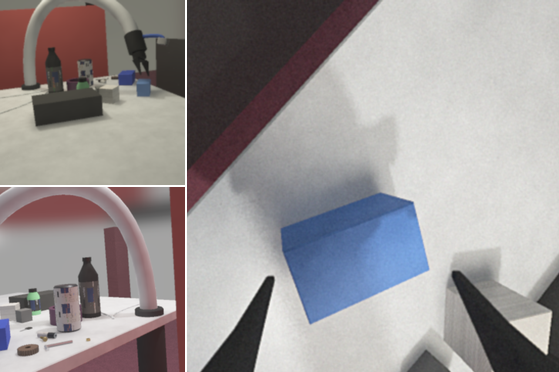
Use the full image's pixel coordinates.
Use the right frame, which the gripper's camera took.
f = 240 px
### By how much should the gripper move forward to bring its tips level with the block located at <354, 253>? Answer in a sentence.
Looking down the gripper's axis, the fingertips are behind the block located at <354, 253> by 2.1 centimetres.

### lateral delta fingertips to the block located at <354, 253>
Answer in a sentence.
For the fingers to line up with the block located at <354, 253>, the hand should shift 0.3 centimetres left.

